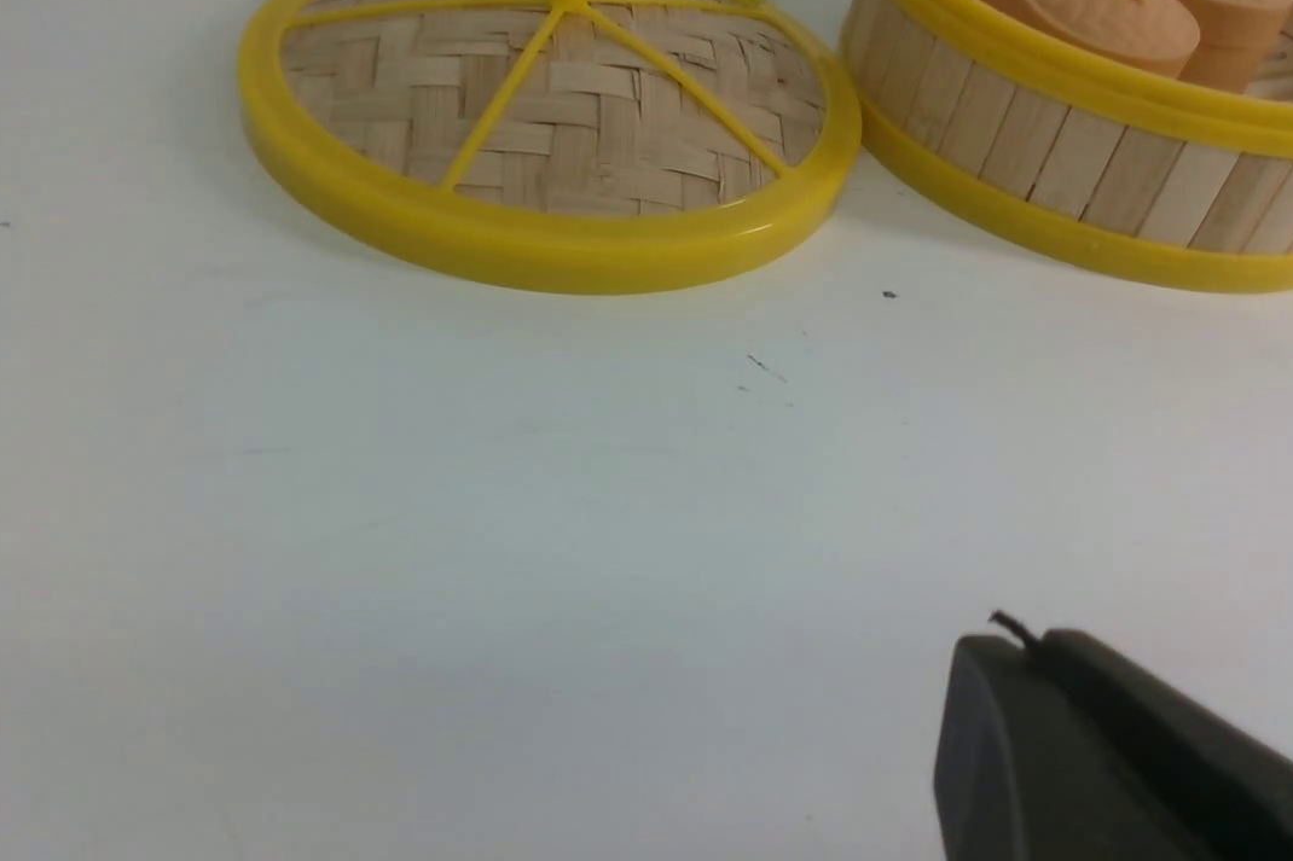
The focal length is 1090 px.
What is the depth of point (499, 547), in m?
0.253
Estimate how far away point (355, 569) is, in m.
0.244
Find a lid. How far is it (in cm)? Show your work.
Position in the image: (555, 126)
Endpoints: (249, 142), (859, 142)
Size in pixels = 859 - 249 = 610 px
Real size ≈ 20.3 cm
Depth = focal length × real size / size in pixels = 1090 × 20.3 / 610 = 36.3 cm
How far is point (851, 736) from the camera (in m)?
0.229
